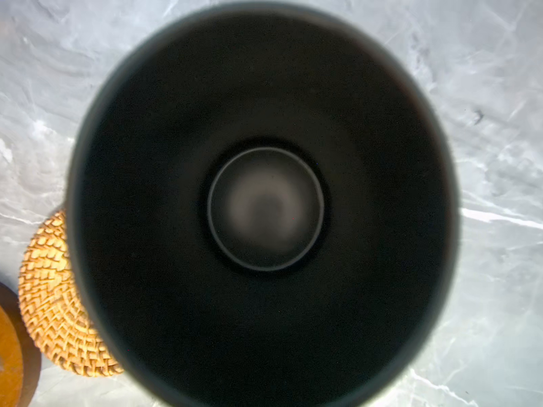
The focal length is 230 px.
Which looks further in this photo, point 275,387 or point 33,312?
point 33,312

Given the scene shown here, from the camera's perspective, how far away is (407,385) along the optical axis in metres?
0.15

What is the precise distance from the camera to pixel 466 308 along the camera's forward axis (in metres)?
0.15

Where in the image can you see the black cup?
(264, 208)

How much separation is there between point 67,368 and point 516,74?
1.115 feet

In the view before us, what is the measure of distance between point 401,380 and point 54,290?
0.763 ft

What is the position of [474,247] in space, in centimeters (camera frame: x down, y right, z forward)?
(2.6, 12.9, 14.8)

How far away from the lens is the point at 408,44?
0.15 meters

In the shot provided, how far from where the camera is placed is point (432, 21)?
147 mm

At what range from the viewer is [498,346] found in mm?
148

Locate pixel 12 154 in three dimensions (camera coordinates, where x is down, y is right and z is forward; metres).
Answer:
(-0.032, -0.183, 0.157)

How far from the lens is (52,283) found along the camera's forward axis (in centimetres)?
15.0

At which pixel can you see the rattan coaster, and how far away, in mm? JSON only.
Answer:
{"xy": [49, 303], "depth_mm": 150}

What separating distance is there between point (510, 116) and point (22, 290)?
33.5 centimetres

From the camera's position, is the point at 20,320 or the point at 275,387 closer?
the point at 275,387

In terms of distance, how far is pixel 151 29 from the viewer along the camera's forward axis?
0.15m

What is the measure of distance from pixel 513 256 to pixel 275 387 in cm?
17.5

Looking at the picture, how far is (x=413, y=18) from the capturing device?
0.15 meters
